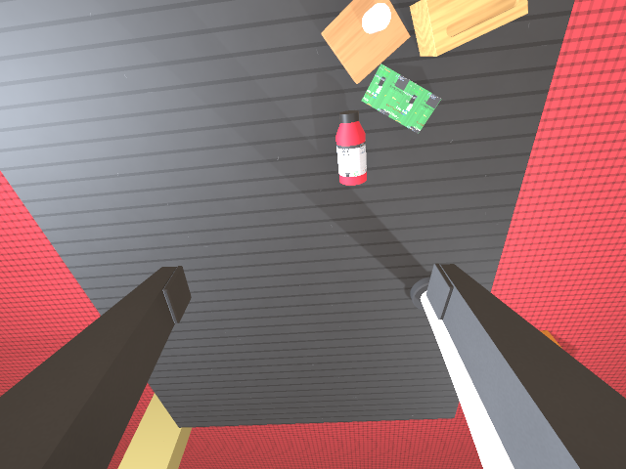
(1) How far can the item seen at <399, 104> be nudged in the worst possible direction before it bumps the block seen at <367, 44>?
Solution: about 6 mm
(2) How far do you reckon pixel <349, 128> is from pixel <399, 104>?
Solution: about 87 mm
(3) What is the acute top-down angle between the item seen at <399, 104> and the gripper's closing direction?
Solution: about 26°
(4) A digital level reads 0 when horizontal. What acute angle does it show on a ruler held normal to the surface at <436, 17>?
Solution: about 90°
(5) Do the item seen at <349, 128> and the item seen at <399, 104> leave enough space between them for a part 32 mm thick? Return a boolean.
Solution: false
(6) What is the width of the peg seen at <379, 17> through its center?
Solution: about 26 mm
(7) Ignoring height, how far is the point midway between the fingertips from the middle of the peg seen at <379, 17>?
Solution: about 133 mm
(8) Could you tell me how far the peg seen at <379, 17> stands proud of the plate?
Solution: about 55 mm
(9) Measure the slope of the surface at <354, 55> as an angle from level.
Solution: about 0°
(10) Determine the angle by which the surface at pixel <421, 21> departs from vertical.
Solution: about 0°
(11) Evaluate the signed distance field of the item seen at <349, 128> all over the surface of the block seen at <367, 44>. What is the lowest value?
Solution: about 38 mm
